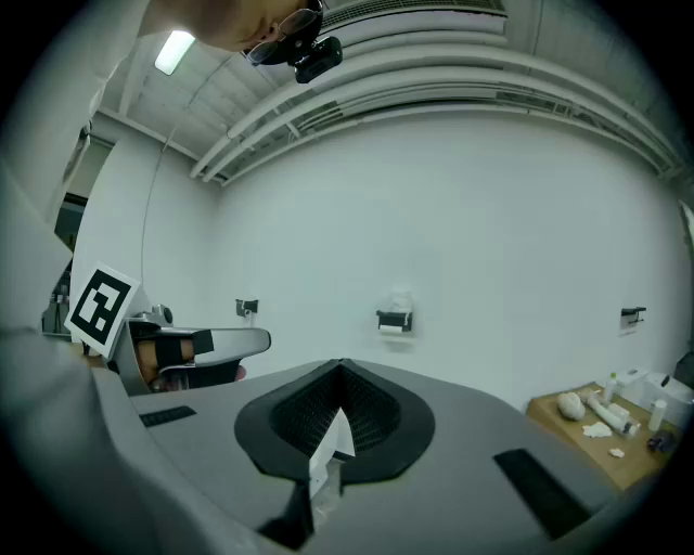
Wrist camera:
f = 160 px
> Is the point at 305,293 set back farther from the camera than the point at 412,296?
Yep
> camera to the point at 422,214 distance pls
Around 80.6 cm
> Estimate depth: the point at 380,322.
Around 76.7 cm
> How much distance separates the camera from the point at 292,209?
Around 117.7 cm
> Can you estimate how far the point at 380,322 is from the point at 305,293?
Around 52.4 cm
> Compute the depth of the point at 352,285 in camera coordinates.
Around 92.0 cm
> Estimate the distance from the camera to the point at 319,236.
Around 104.8 cm
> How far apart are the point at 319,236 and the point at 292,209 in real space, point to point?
Around 37.5 cm
